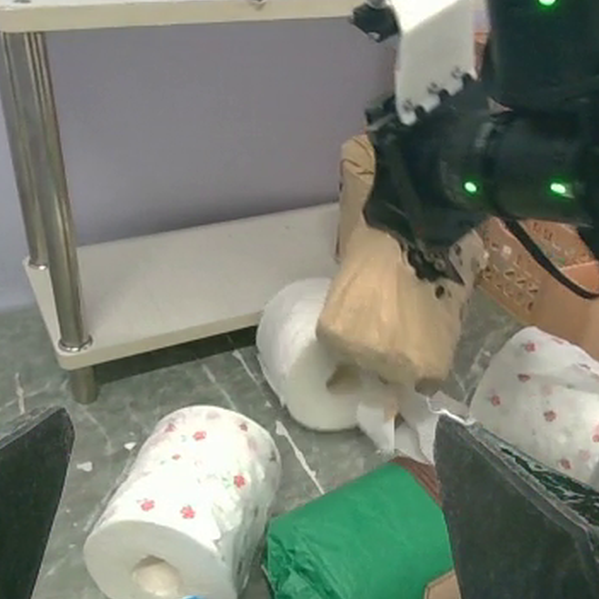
If you're looking at the green roll located at (359, 560) in the image and want to look at the plain white roll located at (178, 535) next, which way do you shift your gaze, left or right? -> Left
Which direction, left or right, would the green roll located at (359, 560) need to go to end up on the other side of the plain white roll located at (178, 535) as seen by the camera? -> Left
